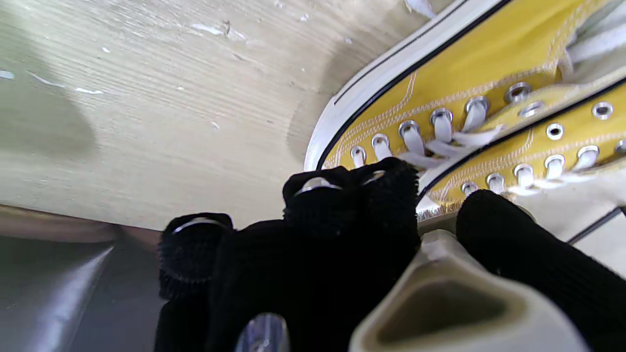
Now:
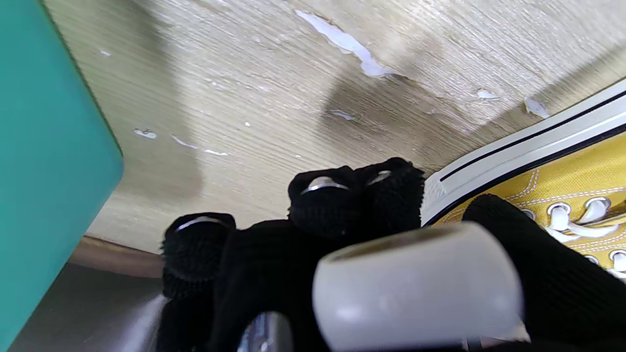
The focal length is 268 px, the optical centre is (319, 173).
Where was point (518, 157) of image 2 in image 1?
[399, 63]
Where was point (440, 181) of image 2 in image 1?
[334, 104]
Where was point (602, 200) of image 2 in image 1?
[481, 101]
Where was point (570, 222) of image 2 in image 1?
[454, 131]
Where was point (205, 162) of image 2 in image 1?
[83, 103]
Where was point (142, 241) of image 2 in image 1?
[63, 206]
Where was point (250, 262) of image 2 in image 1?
on the gripper
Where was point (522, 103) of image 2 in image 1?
[402, 1]
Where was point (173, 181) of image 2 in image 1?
[60, 131]
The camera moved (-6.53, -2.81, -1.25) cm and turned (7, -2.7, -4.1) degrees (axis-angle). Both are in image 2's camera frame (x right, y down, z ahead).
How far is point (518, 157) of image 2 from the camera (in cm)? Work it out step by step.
Match in image 1: (399, 63)
Lens distortion: small
Corrected for the turn = (399, 63) rotated by (-7, 2.7, 4.1) degrees = (416, 104)
Parallax in x = 416 - 518 = -102 px
Pixels from centre = 416 - 319 = 97 px
Depth = (focal length × move right - pixels from centre × move ahead) / parallax = (268 × (-6.53) - 97 × (-1.25)) / (-102) = (-1750.04 - (-121.25)) / (-102) = -1628.79 / (-102) = 16.0 cm
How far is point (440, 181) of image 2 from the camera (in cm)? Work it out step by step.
Match in image 1: (334, 104)
Lens distortion: small
Corrected for the turn = (334, 104) rotated by (-7, 2.7, 4.1) degrees = (350, 139)
Parallax in x = 350 - 440 = -90 px
Pixels from centre = 350 - 319 = 31 px
Depth = (focal length × move right - pixels from centre × move ahead) / parallax = (268 × (-6.53) - 31 × (-1.25)) / (-90) = (-1750.04 - (-38.75)) / (-90) = -1711.29 / (-90) = 19.0 cm
